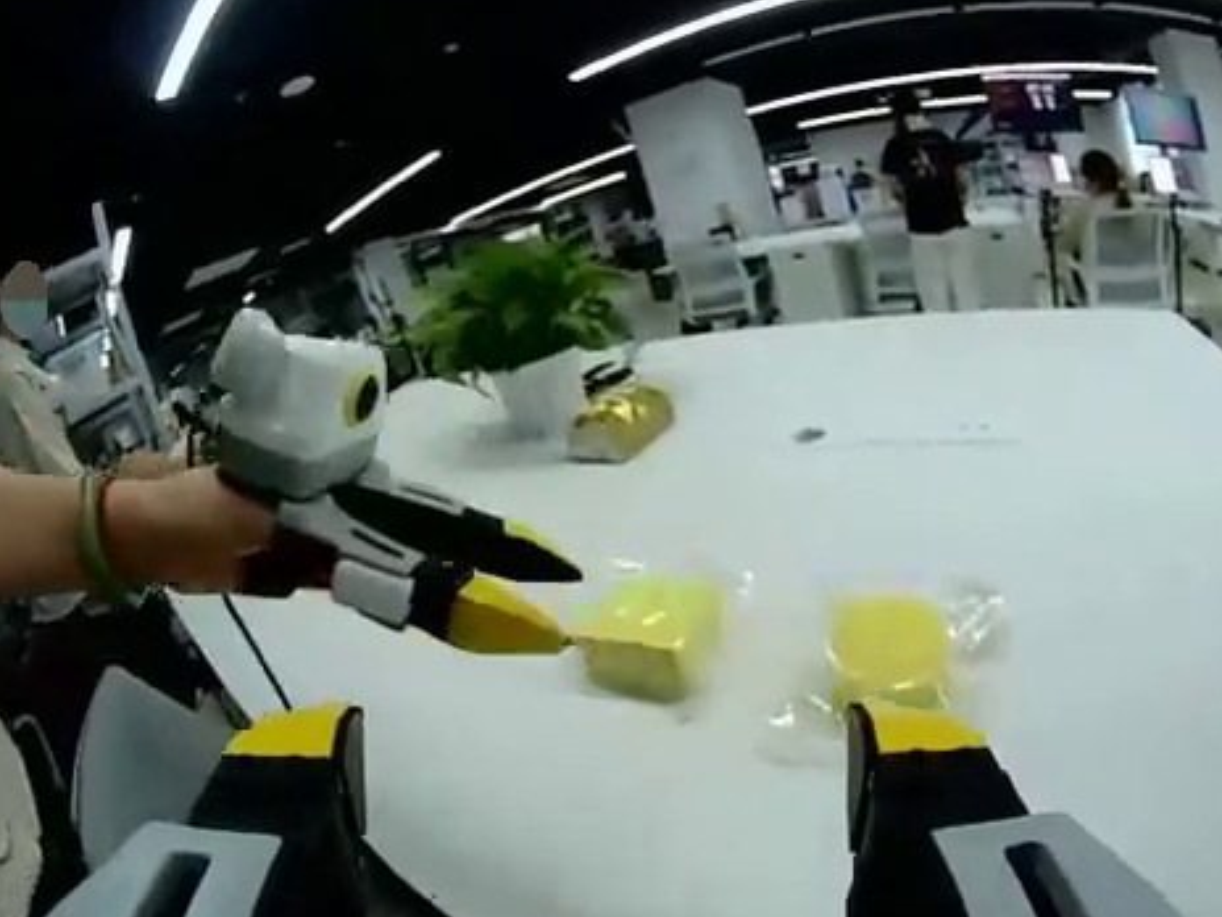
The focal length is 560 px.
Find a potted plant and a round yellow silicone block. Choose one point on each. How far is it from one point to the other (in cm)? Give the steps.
Potted plant: at (522, 306), depth ≈ 81.1 cm
Round yellow silicone block: at (891, 646), depth ≈ 27.1 cm
Gap across the image ≈ 44.6 cm
Depth gap = 81.1 - 27.1 = 54.0 cm
Straight-line distance = √(gap across the image² + depth gap²) = √(44.6² + 54.0²) = 70.0 cm
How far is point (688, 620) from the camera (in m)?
0.35
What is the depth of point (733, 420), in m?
0.75
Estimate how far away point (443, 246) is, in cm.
491.4
